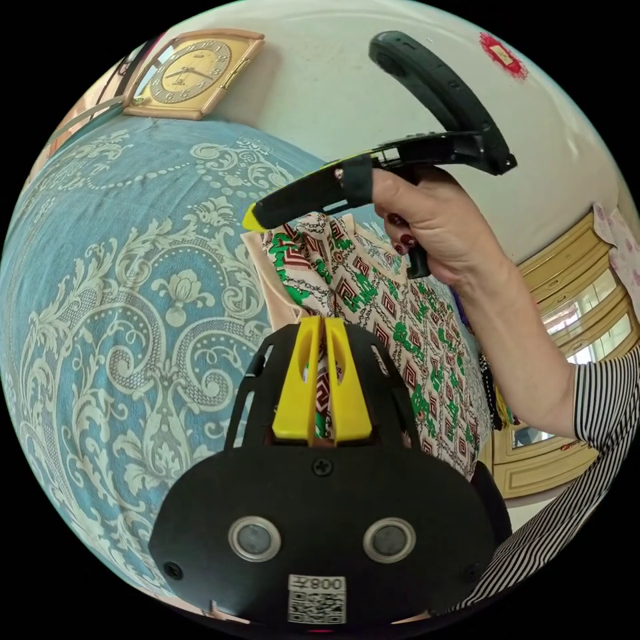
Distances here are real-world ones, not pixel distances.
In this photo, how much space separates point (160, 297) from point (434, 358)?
646mm

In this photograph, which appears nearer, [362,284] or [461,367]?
[362,284]

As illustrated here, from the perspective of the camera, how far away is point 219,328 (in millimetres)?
214

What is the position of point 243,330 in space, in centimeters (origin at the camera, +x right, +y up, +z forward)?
(-10.6, -0.7, 23.2)

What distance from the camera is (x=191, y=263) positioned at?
21.8cm

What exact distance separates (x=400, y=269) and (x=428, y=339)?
0.26 metres

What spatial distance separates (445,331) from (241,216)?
777 millimetres

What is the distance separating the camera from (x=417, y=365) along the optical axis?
437mm

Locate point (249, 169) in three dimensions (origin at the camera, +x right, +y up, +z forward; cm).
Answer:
(-20.5, 42.3, 37.8)

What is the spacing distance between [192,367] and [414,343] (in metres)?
0.48

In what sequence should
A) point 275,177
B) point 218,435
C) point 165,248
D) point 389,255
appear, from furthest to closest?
1. point 389,255
2. point 275,177
3. point 165,248
4. point 218,435

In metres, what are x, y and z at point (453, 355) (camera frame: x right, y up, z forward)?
(0.508, -0.118, 0.627)

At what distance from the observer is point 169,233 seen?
208mm

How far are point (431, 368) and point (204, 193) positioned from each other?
2.289 feet

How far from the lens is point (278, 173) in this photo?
44.2 centimetres

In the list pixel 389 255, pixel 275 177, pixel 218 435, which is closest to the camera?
pixel 218 435

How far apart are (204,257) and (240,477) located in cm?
28.6

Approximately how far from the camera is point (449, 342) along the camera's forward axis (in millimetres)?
640

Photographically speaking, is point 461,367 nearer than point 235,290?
No

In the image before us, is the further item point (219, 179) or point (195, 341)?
point (219, 179)

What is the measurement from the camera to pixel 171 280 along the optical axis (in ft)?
0.63

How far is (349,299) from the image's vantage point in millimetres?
380

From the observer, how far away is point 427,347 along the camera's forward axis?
0.51 m
